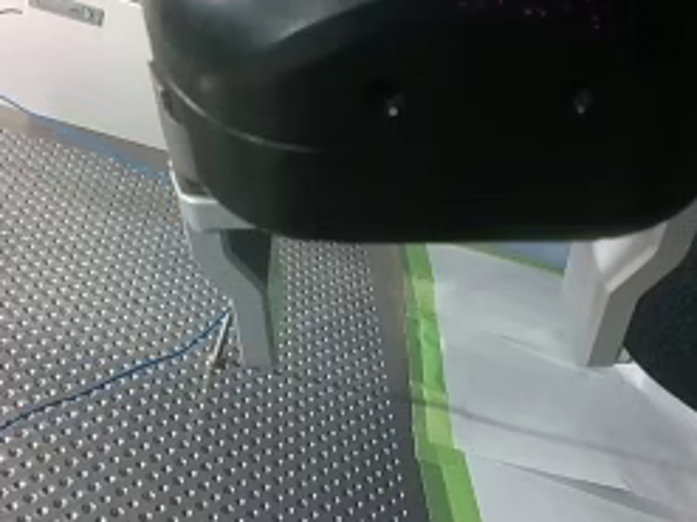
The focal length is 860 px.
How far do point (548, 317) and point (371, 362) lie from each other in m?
0.321

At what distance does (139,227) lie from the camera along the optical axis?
0.941 metres

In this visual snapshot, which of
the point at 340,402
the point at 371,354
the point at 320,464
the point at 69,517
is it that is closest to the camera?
the point at 69,517

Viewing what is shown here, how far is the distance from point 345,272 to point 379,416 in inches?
9.61

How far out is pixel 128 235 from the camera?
0.920 metres

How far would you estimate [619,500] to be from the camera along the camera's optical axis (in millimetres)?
826

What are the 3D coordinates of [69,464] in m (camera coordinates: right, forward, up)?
(-0.209, 0.637, -0.152)

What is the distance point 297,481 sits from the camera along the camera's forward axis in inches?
27.51

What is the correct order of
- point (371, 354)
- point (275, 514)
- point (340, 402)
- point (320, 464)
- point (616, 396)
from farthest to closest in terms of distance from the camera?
point (616, 396) > point (371, 354) > point (340, 402) > point (320, 464) > point (275, 514)

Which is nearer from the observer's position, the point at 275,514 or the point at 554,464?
the point at 275,514

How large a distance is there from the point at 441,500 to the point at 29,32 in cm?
112.5

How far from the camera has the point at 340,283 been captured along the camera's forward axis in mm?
982

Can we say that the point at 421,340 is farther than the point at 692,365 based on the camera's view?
No

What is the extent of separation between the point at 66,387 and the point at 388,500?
11.14 inches

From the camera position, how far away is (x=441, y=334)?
96.7cm

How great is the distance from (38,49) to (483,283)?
0.884 metres

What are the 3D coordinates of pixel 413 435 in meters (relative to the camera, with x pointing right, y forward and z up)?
(0.061, 0.797, -0.165)

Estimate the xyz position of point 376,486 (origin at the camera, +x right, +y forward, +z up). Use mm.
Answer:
(24, 722, -193)

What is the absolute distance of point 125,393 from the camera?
0.718 m

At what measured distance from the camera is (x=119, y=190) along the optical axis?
0.992 metres

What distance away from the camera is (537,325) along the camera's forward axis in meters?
1.068

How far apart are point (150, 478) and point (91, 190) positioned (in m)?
0.426

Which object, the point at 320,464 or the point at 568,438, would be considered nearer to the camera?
the point at 320,464
